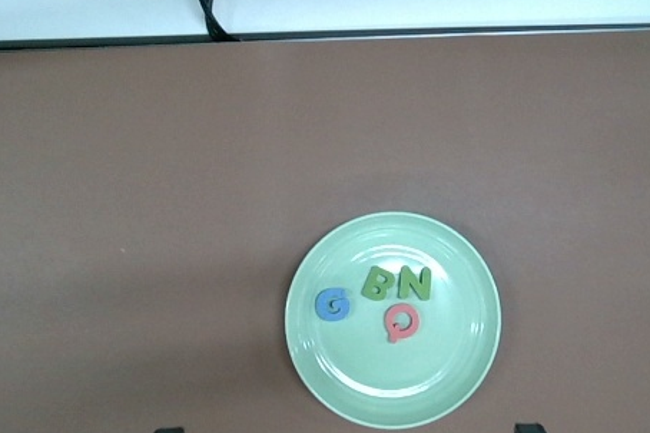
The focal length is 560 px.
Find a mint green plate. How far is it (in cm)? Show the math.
Location: (394, 373)
Edges: (285, 320), (500, 320)
Size in pixels = 500 - 285 = 215 px
Real size ≈ 19.9 cm
Distance = focal length * real size / size in pixels = 560 * 19.9 / 215 = 51.8 cm
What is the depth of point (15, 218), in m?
0.511
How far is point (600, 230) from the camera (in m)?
0.550
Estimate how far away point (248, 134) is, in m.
0.530
